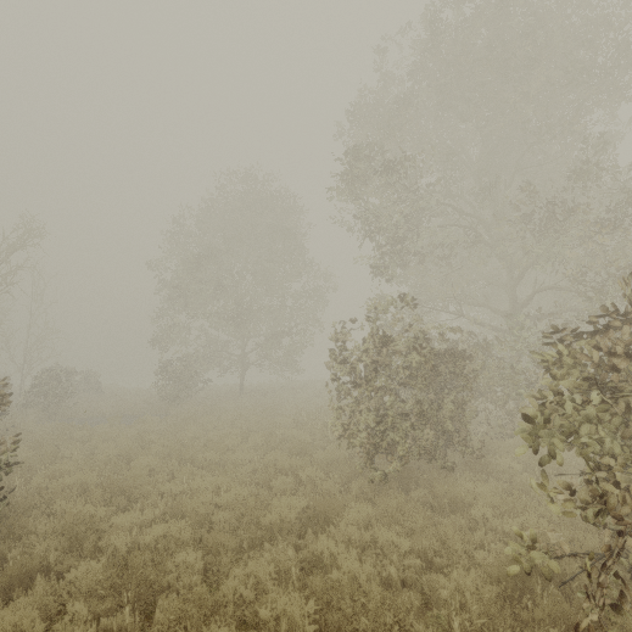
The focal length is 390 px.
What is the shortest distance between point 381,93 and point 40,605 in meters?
19.9

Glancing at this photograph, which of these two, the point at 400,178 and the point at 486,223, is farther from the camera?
the point at 486,223

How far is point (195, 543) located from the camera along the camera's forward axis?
21.0 feet

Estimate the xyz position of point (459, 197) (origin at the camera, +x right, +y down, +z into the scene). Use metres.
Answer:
(6.35, -5.27, 16.95)

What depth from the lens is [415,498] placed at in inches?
302

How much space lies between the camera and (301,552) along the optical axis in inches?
252

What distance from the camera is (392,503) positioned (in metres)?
6.86

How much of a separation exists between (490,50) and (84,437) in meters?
19.7

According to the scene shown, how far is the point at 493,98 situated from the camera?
13.7m

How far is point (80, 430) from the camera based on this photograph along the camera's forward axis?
15378 millimetres

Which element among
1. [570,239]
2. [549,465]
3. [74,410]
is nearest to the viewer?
[549,465]

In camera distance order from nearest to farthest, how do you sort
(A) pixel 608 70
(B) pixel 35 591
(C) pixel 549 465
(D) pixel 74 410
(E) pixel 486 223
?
(B) pixel 35 591 < (C) pixel 549 465 < (A) pixel 608 70 < (E) pixel 486 223 < (D) pixel 74 410

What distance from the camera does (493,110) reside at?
1522cm

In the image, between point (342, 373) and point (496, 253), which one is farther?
point (496, 253)

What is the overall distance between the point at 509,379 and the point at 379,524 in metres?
7.86

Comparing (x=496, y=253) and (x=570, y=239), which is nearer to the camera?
(x=570, y=239)

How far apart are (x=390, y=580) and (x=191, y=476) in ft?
17.9

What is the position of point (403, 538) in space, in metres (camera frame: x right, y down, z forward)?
(1.29, 3.27, 6.05)

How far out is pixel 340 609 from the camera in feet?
15.9

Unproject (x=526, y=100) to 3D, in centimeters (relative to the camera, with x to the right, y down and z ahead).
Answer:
(744, -764, 1330)

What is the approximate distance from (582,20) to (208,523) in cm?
1927

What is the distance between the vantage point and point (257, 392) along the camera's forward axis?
85.5ft
